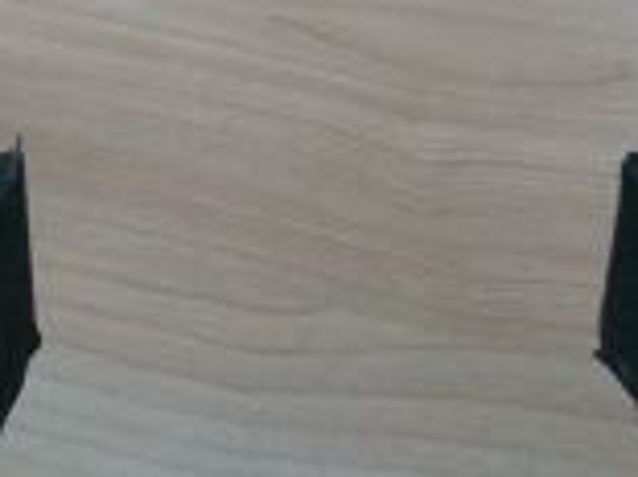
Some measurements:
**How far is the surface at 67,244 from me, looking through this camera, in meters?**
0.206

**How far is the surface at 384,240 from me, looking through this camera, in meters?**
0.208

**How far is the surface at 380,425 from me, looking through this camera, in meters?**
0.180

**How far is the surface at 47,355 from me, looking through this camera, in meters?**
0.188

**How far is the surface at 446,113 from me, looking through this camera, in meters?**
0.234

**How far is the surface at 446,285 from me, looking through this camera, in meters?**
0.200

